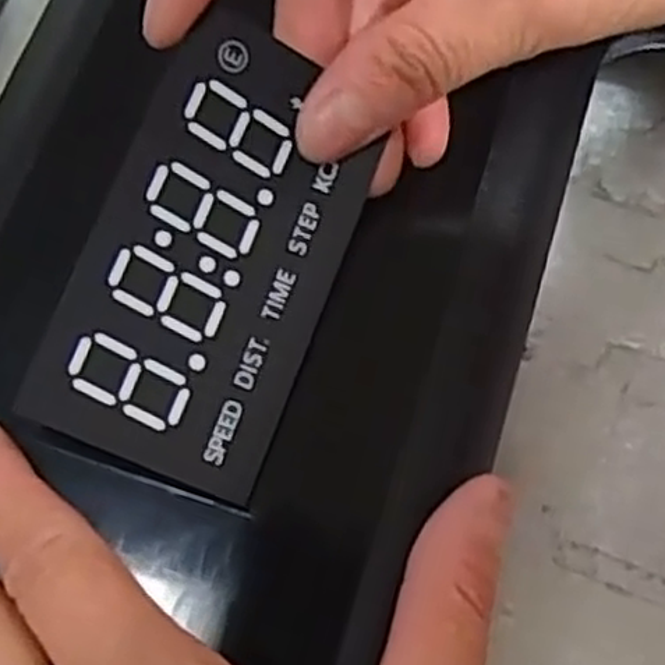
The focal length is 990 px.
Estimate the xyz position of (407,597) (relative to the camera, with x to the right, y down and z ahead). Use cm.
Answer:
(1.4, 5.0, 19.0)

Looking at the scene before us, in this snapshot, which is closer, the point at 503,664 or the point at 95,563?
the point at 95,563

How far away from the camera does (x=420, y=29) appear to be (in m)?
0.197

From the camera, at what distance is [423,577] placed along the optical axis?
0.627 ft

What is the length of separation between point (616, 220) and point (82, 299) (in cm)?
16.0

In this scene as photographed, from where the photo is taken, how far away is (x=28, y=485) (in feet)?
0.598

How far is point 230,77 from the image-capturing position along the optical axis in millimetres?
204

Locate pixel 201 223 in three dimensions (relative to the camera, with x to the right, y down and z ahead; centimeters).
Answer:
(-2.7, -2.2, 20.2)

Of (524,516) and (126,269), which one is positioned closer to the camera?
(126,269)

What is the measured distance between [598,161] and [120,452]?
16.9 centimetres

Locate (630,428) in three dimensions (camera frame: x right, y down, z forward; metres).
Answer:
(0.077, 0.025, 0.261)

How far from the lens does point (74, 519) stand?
0.177 m

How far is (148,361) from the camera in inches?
7.71

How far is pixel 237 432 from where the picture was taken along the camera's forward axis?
199 millimetres

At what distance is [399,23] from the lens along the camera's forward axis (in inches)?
7.82

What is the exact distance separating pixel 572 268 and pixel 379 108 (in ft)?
0.320

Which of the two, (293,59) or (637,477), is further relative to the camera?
(637,477)

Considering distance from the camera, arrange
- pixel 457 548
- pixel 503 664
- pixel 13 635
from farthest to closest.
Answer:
pixel 503 664 → pixel 457 548 → pixel 13 635

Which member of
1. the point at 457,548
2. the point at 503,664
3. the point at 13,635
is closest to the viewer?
the point at 13,635

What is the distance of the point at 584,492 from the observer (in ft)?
0.837

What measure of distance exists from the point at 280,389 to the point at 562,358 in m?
0.097

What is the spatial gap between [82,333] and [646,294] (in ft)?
0.519
